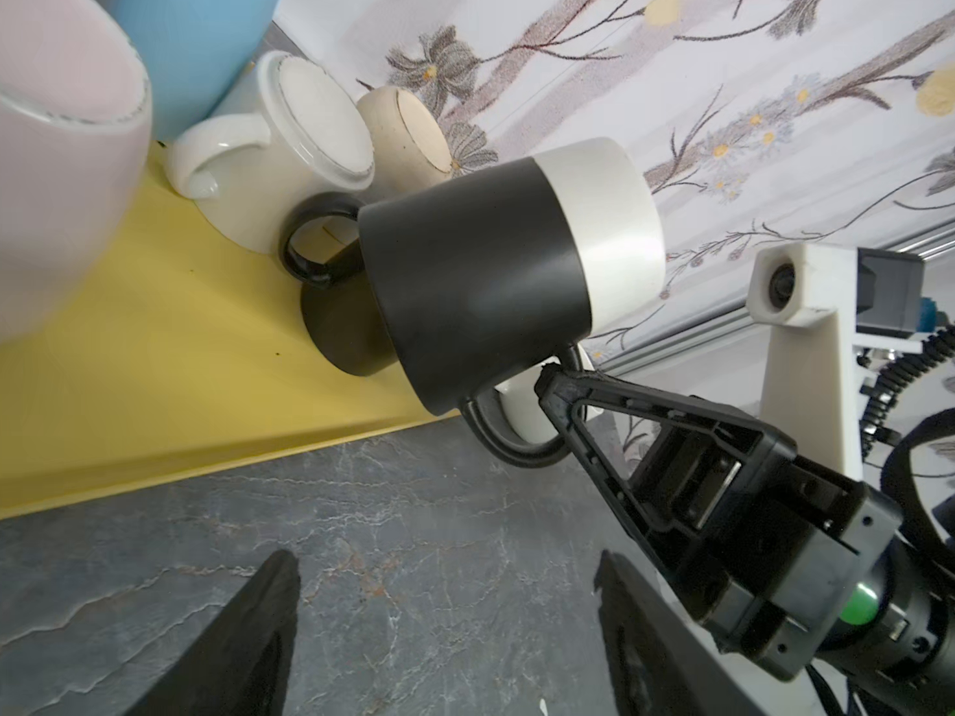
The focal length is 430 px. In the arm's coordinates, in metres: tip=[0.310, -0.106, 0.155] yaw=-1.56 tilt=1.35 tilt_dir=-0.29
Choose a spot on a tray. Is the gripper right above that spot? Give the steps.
Tray: at (85, 410)
Spot straight below the gripper: (131, 647)
Offset right in the image ≈ -0.051 m
Offset up in the image ≈ 0.068 m
Image right, in the arm's axes = (cos(yaw), sin(yaw)) = (cos(-1.56), sin(-1.56)) = (0.011, -1.000)
Image up, in the arm's axes = (-sin(yaw), cos(yaw)) = (1.000, 0.011)
Move = offset right × image right + offset up × image up = -0.051 × (0.011, -1.000) + 0.068 × (1.000, 0.011) = (0.067, 0.052) m
Goal = tip + move = (0.310, -0.106) + (0.067, 0.052) = (0.377, -0.054) m
Length of the move = √(0.067² + 0.052²) = 0.085 m
Lined up (within 0.02 m)? 0.085 ≥ 0.02, so no
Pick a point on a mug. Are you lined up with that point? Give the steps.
Mug: at (502, 274)
Spot straight below the gripper: (131, 647)
Offset right in the image ≈ 0.009 m
Offset up in the image ≈ 0.087 m
Image right, in the arm's axes = (cos(yaw), sin(yaw)) = (cos(-1.56), sin(-1.56)) = (0.011, -1.000)
Image up, in the arm's axes = (-sin(yaw), cos(yaw)) = (1.000, 0.011)
Move = offset right × image right + offset up × image up = 0.009 × (0.011, -1.000) + 0.087 × (1.000, 0.011) = (0.087, -0.008) m
Goal = tip + move = (0.310, -0.106) + (0.087, -0.008) = (0.397, -0.114) m
Length of the move = √(0.087² + (-0.008)²) = 0.087 m
Lined up (within 0.02 m)? 0.087 ≥ 0.02, so no
